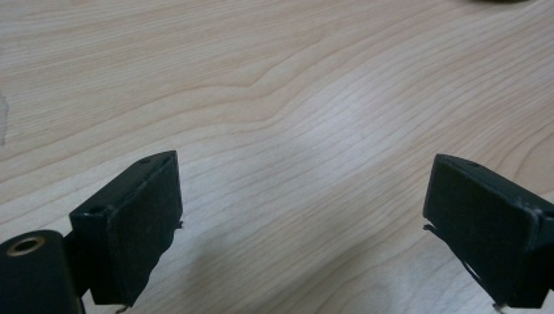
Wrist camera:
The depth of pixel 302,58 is 0.171 m.
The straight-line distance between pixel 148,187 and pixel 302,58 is 0.128 m.
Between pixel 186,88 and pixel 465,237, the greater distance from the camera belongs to pixel 186,88.
